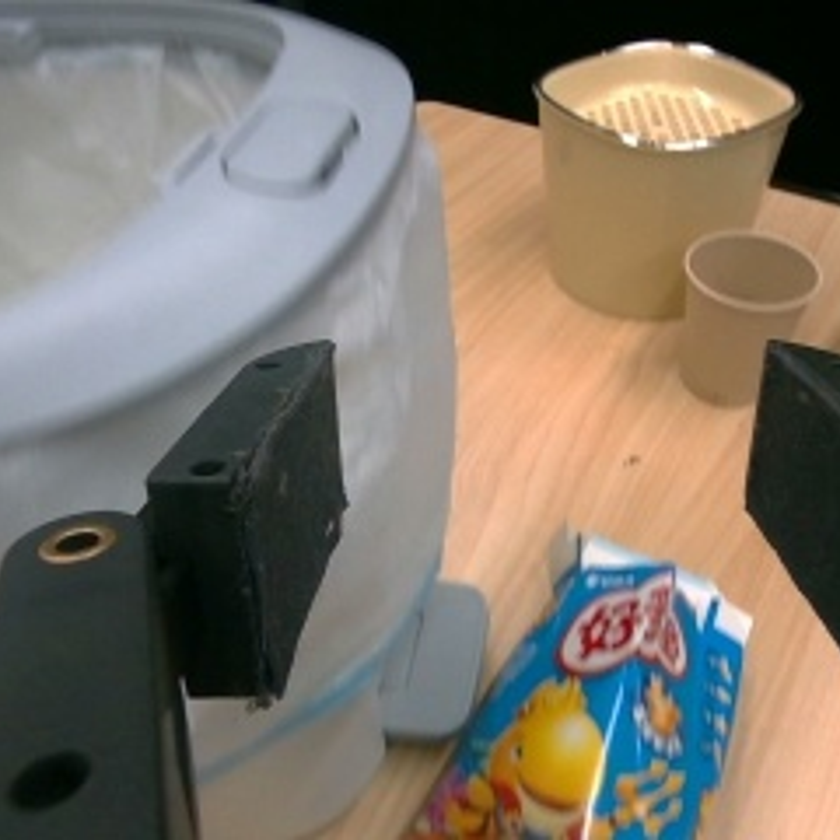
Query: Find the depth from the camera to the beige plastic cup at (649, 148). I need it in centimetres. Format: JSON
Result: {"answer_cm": 42.4}
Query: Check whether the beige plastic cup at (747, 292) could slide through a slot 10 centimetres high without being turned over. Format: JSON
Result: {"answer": true}
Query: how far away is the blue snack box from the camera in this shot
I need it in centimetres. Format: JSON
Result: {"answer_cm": 26.1}
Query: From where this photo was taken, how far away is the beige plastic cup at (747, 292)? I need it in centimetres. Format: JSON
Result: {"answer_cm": 45.9}
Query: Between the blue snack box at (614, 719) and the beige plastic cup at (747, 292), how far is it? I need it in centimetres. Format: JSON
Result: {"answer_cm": 29.0}
